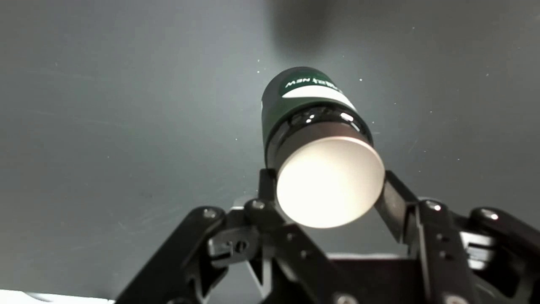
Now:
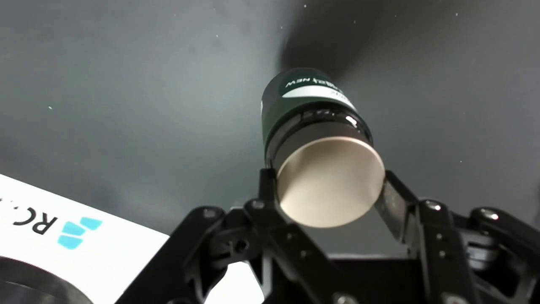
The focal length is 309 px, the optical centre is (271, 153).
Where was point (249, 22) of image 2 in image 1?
hidden
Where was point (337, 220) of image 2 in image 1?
moved
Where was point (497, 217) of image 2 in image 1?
on the gripper
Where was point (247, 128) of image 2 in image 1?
[347, 245]
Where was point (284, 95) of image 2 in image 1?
moved
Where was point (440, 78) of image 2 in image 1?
[466, 187]
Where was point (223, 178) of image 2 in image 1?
hidden
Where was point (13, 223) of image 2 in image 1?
out of view
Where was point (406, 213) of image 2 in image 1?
on the gripper
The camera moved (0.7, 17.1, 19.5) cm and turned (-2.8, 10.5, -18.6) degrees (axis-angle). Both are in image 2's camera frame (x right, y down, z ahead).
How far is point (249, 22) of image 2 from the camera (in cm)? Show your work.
Match in image 1: hidden, so can't triangulate
Depth ~ 27.7 cm
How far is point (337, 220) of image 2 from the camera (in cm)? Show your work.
Match in image 1: it moved, so can't triangulate
Depth ~ 16.5 cm
